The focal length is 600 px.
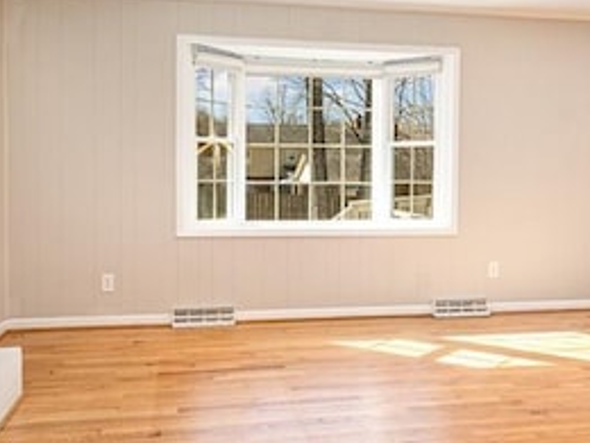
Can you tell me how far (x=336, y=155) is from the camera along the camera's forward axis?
468 centimetres

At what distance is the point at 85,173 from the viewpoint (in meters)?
4.15

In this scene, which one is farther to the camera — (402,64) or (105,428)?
(402,64)

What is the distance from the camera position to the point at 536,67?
4750 millimetres

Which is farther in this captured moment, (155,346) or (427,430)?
(155,346)

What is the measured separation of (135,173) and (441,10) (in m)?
2.61

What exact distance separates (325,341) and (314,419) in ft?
4.07

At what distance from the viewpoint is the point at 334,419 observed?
276 cm

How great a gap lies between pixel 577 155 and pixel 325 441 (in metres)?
3.48

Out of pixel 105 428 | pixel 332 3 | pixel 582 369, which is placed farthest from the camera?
pixel 332 3

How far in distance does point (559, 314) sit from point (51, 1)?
4.42 metres

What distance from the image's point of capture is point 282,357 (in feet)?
12.0

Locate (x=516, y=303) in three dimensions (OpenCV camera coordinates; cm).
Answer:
(176, 63, 489)

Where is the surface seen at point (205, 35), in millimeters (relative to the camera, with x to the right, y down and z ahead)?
(-641, -1336, 4201)

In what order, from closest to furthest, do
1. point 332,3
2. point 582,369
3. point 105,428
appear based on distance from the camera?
1. point 105,428
2. point 582,369
3. point 332,3

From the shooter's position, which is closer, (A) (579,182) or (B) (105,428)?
(B) (105,428)

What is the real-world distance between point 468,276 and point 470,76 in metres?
1.56

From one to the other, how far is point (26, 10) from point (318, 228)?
2.55 m

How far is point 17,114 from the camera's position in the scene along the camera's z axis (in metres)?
4.02

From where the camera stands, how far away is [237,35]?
425cm

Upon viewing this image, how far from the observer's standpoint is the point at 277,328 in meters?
4.32

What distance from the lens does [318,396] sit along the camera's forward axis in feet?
9.95

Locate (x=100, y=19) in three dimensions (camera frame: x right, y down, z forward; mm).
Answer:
(-1343, -1405, 4056)
